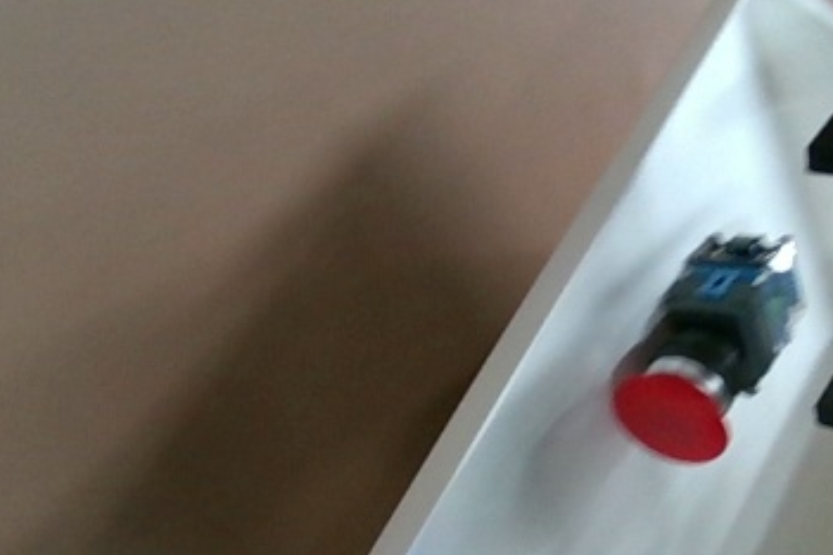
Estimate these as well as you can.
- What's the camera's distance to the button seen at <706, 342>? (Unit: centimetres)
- 28.8 centimetres
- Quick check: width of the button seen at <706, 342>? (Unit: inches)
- 1.6 inches
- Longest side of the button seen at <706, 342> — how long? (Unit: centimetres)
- 8.5 centimetres
